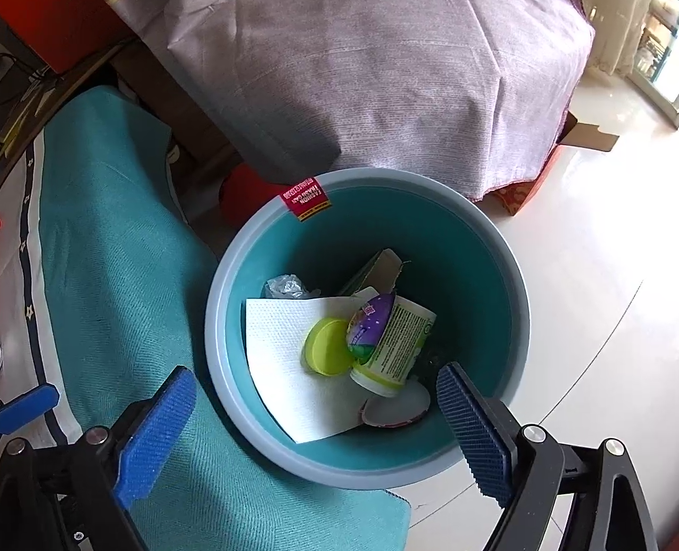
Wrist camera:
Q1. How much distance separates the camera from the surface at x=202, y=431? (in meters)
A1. about 0.168m

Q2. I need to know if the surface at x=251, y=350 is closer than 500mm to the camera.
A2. yes

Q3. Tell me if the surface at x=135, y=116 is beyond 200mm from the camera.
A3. yes

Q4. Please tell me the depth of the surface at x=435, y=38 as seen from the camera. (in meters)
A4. about 0.222m

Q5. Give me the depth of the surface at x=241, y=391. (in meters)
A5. about 0.217m

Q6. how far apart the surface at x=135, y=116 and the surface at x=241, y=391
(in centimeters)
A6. about 44.9cm

